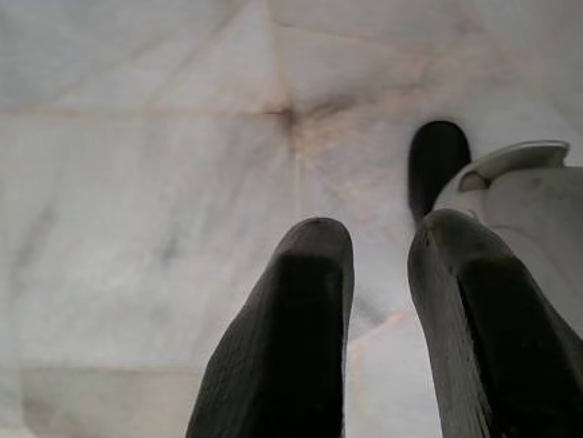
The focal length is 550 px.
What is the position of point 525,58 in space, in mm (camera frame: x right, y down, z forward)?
(261, -179, 582)

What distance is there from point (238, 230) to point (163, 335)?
0.576 ft

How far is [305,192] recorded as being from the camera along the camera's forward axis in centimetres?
65.6

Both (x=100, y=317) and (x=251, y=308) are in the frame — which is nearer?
(x=251, y=308)

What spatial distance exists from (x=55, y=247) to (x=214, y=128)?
0.872 feet

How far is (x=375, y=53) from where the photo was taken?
61.1cm

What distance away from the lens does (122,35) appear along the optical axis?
66.3 cm

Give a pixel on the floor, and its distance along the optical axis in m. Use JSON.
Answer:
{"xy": [110, 79], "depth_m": 0.676}

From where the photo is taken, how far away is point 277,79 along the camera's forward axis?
2.095 ft

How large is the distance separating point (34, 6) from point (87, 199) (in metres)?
0.24

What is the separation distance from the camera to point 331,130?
63.7cm

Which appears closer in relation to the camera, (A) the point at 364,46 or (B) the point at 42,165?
(A) the point at 364,46

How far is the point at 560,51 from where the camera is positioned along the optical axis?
1.884ft

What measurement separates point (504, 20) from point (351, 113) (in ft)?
0.65

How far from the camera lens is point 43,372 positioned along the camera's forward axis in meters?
0.78

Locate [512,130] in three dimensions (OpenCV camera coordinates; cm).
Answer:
(25.1, -10.0, 59.7)

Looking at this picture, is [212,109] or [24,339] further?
[24,339]

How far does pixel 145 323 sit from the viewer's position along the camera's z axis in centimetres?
73.1
